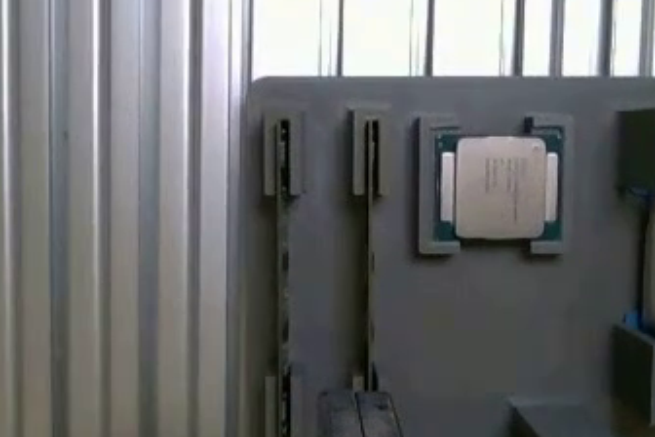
Query: Is the processor chip at pixel <500, 170> too wide for the jaws at an opening of 0.06 m? (yes/no)
Result: no
Query: The camera is staying still. Which way should the processor chip at pixel <500, 170> move so it's centred from side to side in the photo?
Result: left
